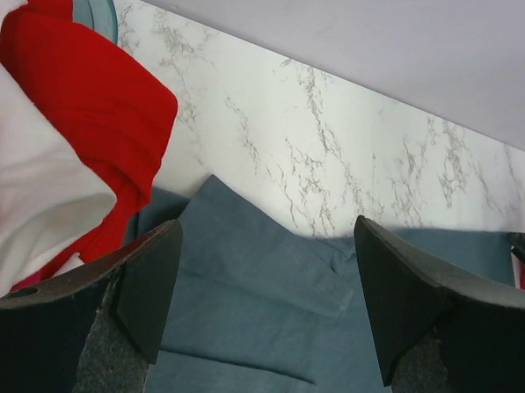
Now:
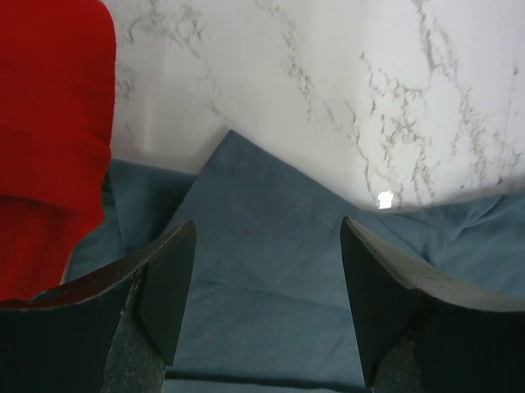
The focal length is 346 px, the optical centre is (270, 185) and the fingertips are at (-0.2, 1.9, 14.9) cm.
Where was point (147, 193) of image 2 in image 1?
[158, 206]
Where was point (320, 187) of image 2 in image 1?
[265, 215]
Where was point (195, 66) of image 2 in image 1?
[190, 135]
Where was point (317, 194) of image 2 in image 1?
[263, 219]
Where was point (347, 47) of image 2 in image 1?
[277, 133]
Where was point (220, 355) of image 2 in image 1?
[193, 336]
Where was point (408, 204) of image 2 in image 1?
[318, 232]
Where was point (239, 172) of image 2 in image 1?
[217, 200]
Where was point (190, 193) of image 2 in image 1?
[186, 209]
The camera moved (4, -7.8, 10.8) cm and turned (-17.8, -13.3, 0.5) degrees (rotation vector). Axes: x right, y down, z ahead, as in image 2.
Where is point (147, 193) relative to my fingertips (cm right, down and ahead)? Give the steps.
Same point in image 1: (158, 206)
Lens distortion: small
Without the rotation = (158, 206) rotated by (17.8, 13.3, -0.5) degrees = (240, 98)
Parallax in y = 98 - 193 = -95 px
Pixels from centre = 98 - 185 = -87 px
Depth = (focal length * move down - pixels from centre * move ahead) / parallax = (346 * (-7.8) - (-87) * 10.8) / (-95) = (-2698.8 - (-939.6)) / (-95) = -1759.2 / (-95) = 18.5 cm
Right of the camera = (x - centre x) * depth / focal length = (147 - 270) * 18.5 / 346 = -6.6 cm
Down from the camera = (y - centre y) * depth / focal length = (193 - 185) * 18.5 / 346 = 0.4 cm
Offset = (right, down, depth) - fingertips = (-6.6, 0.4, 18.5) - (-0.2, 1.9, 14.9) = (-6.4, -1.5, 3.6) cm
Between the fingers? no
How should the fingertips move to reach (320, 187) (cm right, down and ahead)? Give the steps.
Same point in image 1: (265, 215)
Lens distortion: small
Without the rotation = (265, 215) rotated by (17.8, 13.3, -0.5) degrees = (348, 105)
Parallax in y = 105 - 187 = -82 px
Pixels from centre = 105 - 185 = -80 px
Depth = (focal length * move down - pixels from centre * move ahead) / parallax = (346 * (-7.8) - (-80) * 10.8) / (-82) = (-2698.8 - (-864)) / (-82) = -1834.8 / (-82) = 22.4 cm
Right of the camera = (x - centre x) * depth / focal length = (320 - 270) * 22.4 / 346 = 3.2 cm
Down from the camera = (y - centre y) * depth / focal length = (187 - 185) * 22.4 / 346 = 0.1 cm
Offset = (right, down, depth) - fingertips = (3.2, 0.1, 22.4) - (-0.2, 1.9, 14.9) = (3.4, -1.8, 7.5) cm
Between the fingers? no
